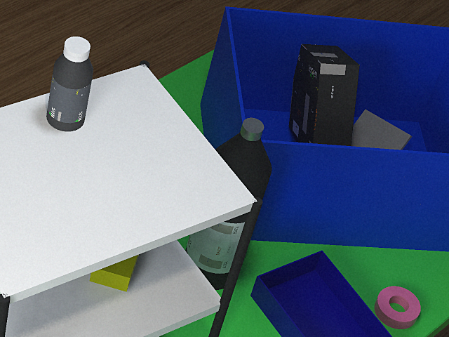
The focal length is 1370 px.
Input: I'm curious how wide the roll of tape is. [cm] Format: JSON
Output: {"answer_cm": 7}
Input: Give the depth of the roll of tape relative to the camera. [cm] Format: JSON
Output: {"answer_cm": 209}
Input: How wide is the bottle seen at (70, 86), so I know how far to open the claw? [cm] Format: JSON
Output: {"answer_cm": 5}
